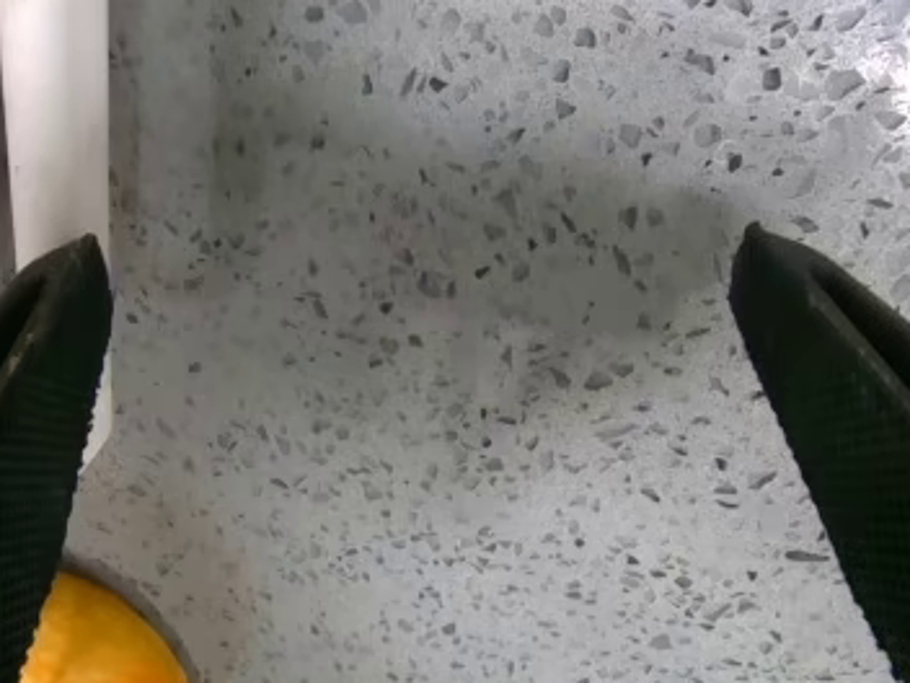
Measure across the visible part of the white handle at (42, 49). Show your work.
Physical span: about 1.7 cm
Opposite edges: (2, 51), (108, 46)
Span in the image = sqrt((108 - 2)^2 + (51 - 46)^2) = 106 px
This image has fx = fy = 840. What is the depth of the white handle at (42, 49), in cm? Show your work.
Depth = focal length * physical span / span in the image = 840 * 1.7 / 106 = 13.5 cm
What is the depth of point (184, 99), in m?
0.153
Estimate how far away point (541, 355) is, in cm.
15.8
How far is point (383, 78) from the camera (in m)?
0.141
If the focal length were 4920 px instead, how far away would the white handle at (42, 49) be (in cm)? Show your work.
Depth = focal length * physical span / span in the image = 4920 * 1.7 / 106 = 78.9 cm
